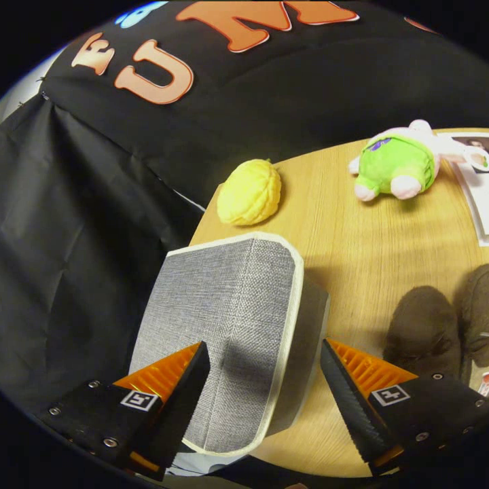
What's the yellow lemon-like toy's width? Round it.
=> 13 centimeters.
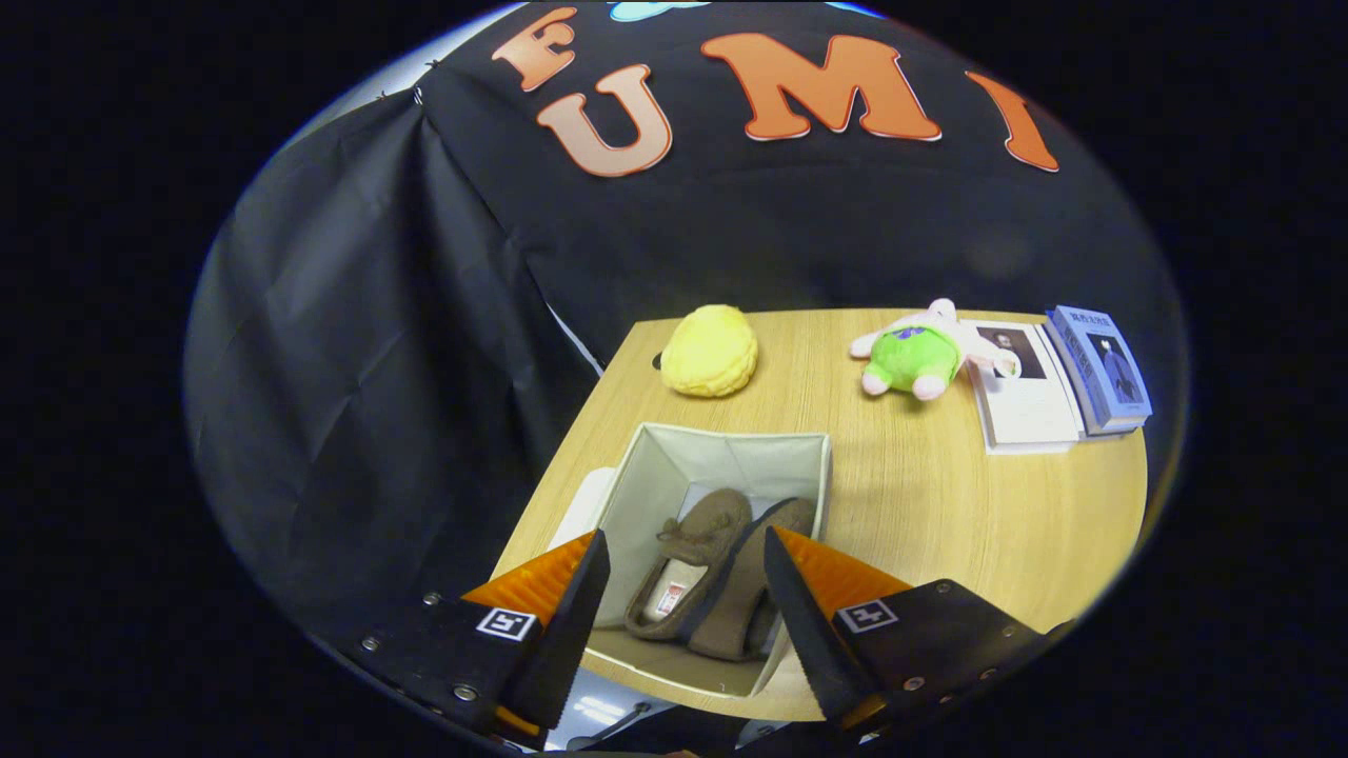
What's the yellow round plush's width? Round it.
=> 15 centimeters.
